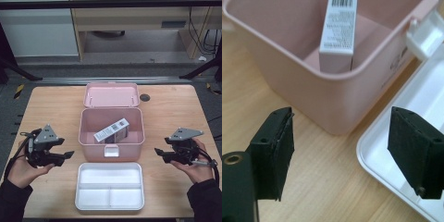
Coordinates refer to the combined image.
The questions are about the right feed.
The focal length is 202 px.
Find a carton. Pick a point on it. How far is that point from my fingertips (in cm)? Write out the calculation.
Where the fingertips would meet: pixel (338, 124), depth ≈ 11.4 cm
Carton: pixel (338, 32), depth ≈ 21.5 cm
Forward = object depth − fingertip depth = 21.5 − 11.4 = 10.1 cm
Right of the fingertips ≈ 0.8 cm
Down from the fingertips ≈ -9.2 cm
Distance = √(forward² + right² + down²) = √(10.1² + 0.8² + (-9.2)²) = 13.7 cm
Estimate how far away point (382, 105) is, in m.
0.27
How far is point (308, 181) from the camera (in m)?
0.23
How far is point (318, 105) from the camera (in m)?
0.20
